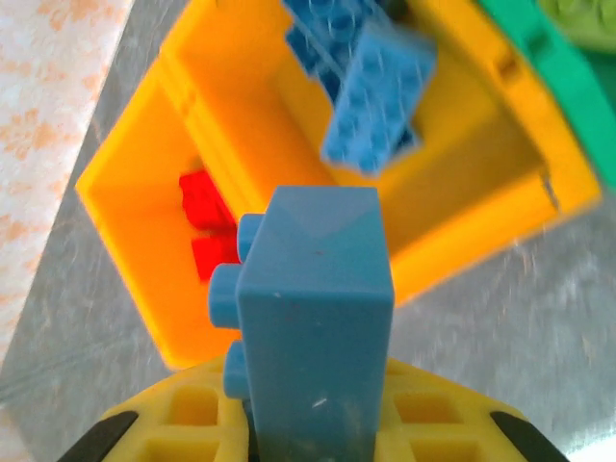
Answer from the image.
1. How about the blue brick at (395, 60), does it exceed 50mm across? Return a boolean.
false
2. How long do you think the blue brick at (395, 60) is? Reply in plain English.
Lengthwise, the blue brick at (395, 60) comes in at around 63mm.
